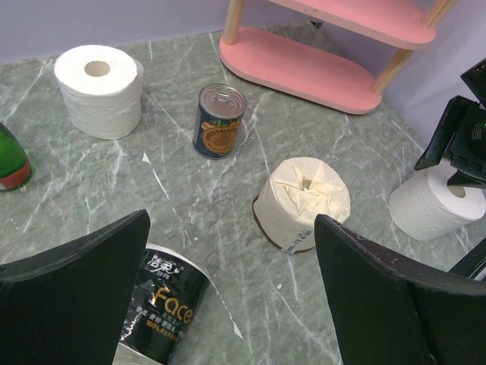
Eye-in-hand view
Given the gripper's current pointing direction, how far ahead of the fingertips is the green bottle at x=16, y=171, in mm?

178 mm along the approach axis.

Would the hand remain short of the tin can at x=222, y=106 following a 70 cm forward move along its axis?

No

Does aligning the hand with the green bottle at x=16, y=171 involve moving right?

No

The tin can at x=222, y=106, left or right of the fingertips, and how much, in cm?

My estimate is 2.8 cm left.

